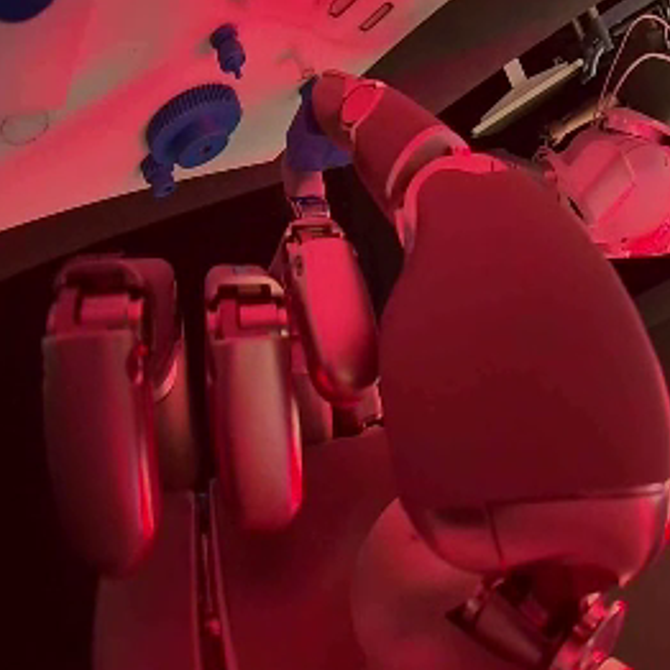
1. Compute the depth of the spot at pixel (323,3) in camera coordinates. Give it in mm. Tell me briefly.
Estimated at 140mm.
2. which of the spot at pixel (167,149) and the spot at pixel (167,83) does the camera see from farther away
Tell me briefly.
The farther one is the spot at pixel (167,149).
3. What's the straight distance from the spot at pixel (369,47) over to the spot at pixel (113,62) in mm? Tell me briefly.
Somewhere around 185mm.
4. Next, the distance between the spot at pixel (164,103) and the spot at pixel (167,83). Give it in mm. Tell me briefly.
I get 16mm.
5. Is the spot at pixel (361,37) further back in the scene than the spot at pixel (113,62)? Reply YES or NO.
YES
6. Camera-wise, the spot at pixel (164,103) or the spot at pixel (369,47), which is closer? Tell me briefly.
Looks like the spot at pixel (164,103).
